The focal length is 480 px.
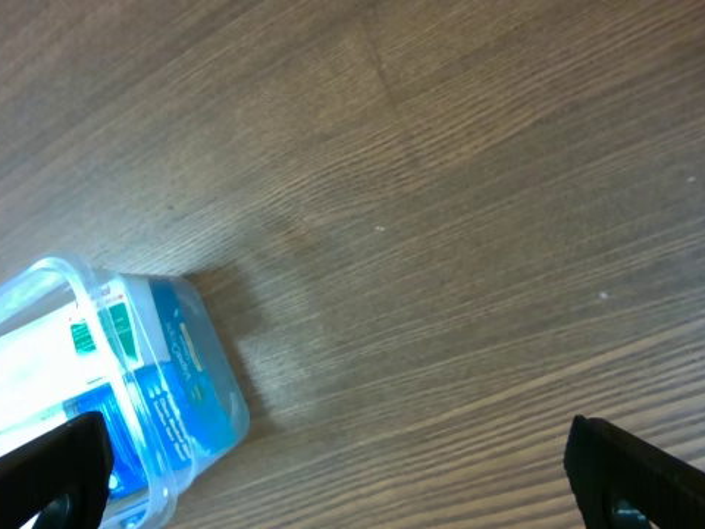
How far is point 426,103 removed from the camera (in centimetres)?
26.6

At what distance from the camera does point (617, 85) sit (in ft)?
0.782

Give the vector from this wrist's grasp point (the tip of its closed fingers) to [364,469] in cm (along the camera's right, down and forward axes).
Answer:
(0.8, 8.4, 17.9)

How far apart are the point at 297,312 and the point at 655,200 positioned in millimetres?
199

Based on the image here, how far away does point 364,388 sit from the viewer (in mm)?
275

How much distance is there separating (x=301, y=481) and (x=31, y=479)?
0.778 ft

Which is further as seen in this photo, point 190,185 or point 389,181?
point 190,185

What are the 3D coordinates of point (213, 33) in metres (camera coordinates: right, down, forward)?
(-0.090, -0.149, 0.305)

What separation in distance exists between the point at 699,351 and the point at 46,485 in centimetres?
26.4

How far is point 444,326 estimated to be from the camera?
0.262 m

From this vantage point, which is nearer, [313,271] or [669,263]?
[669,263]

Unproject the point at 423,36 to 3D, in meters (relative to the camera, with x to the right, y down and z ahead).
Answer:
(0.040, -0.128, 0.266)

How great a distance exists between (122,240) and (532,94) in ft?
0.893

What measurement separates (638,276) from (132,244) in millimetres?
304

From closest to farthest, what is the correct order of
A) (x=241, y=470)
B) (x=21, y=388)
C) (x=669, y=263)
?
(x=669, y=263) → (x=21, y=388) → (x=241, y=470)

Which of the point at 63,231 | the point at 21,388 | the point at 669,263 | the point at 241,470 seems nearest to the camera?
the point at 669,263

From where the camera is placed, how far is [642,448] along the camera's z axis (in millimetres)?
76

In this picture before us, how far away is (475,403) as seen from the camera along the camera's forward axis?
10.13 inches

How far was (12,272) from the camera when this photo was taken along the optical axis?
35.3 centimetres

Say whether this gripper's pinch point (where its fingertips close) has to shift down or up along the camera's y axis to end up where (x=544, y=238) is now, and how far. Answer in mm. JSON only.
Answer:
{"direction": "up", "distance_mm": 48}

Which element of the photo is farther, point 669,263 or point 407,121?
point 407,121

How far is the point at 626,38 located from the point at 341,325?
0.211 m

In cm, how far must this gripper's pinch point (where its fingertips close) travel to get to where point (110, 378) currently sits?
16.2

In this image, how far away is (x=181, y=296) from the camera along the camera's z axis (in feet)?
0.950

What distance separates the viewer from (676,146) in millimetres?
231

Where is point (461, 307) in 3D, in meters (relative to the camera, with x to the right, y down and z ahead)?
(0.059, 0.024, 0.260)

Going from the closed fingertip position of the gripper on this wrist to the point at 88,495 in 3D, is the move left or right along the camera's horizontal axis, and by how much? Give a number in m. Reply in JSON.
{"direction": "left", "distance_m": 0.047}
